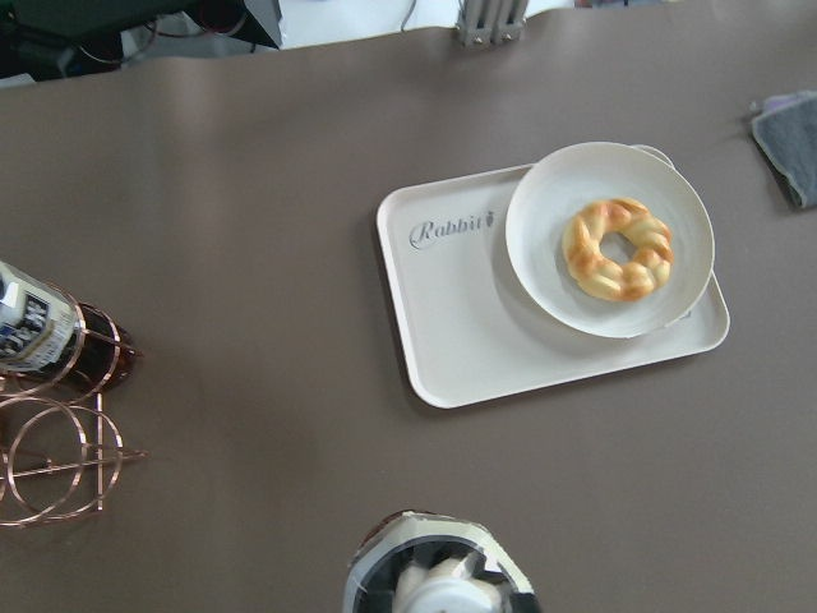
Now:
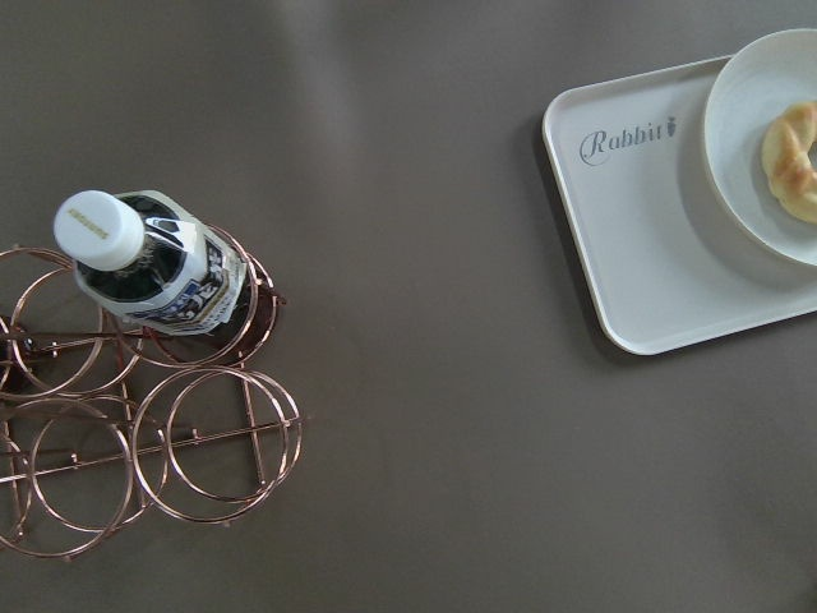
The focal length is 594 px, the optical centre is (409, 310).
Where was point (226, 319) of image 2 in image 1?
[55, 360]
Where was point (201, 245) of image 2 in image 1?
[19, 298]
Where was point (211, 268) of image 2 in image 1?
[28, 316]
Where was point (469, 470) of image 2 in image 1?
[288, 507]
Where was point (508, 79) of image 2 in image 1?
[354, 178]
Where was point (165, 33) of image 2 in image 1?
[77, 137]
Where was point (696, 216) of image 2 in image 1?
[505, 293]
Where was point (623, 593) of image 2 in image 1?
out of view
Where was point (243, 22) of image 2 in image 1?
[141, 129]
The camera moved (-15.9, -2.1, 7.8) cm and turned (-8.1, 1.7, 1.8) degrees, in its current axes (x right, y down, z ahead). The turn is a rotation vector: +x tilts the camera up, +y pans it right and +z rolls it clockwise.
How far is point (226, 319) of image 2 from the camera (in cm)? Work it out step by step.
In image 1: (55, 360)
Lens distortion: small
With the camera's turn undone = (55, 360) rotated by (8.1, -1.7, -1.8) degrees = (32, 288)
Parallax in x = 32 - 226 = -194 px
Pixels from centre = 32 - 409 = -377 px
Depth = (focal length × move right - pixels from centre × move ahead) / parallax = (594 × (-15.9) - (-377) × 7.8) / (-194) = (-9444.6 - (-2940.6)) / (-194) = -6504 / (-194) = 33.5 cm
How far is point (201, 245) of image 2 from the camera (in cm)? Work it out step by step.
In image 1: (19, 298)
Lens distortion: small
With the camera's turn undone = (19, 298) rotated by (8.1, -1.7, -1.8) degrees = (-13, 225)
Parallax in x = -13 - 201 = -214 px
Pixels from centre = -13 - 409 = -422 px
Depth = (focal length × move right - pixels from centre × move ahead) / parallax = (594 × (-15.9) - (-422) × 7.8) / (-214) = (-9444.6 - (-3291.6)) / (-214) = -6153 / (-214) = 28.8 cm
